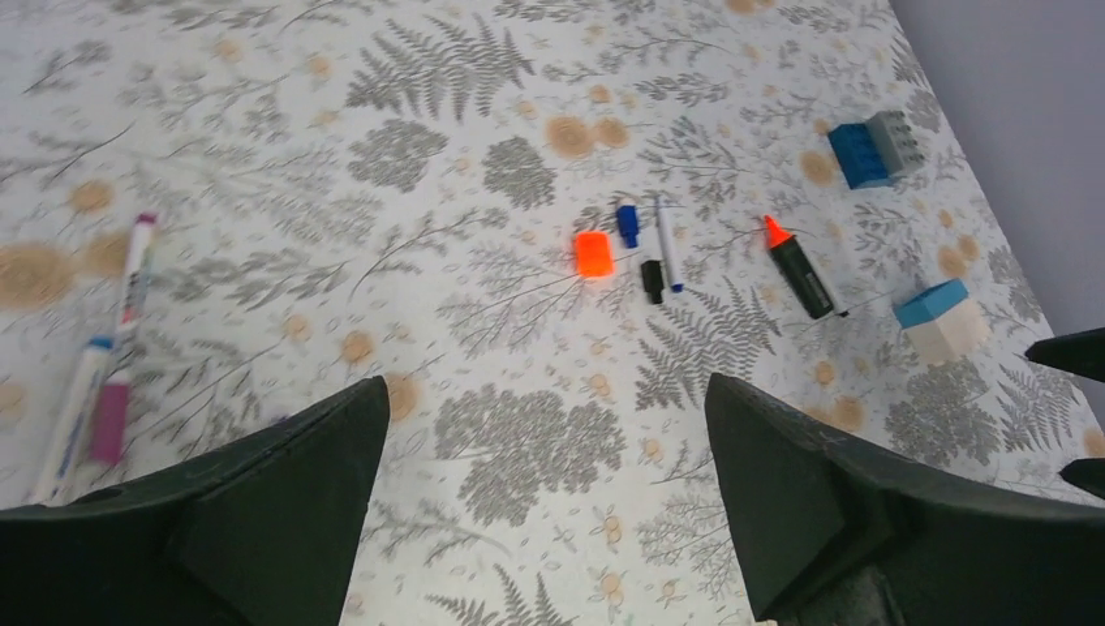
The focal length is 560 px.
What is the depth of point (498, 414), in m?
0.368
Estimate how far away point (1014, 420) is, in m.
0.541
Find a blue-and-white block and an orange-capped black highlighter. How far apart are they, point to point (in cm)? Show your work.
Blue-and-white block: at (941, 318), depth ≈ 49.9 cm
Orange-capped black highlighter: at (785, 248), depth ≈ 48.2 cm
Gap in the image plane ≈ 16.1 cm
Depth gap = 49.9 - 48.2 = 1.7 cm
Straight-line distance = √(gap in the image plane² + depth gap²) = √(16.1² + 1.7²) = 16.2 cm
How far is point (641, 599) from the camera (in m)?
0.365
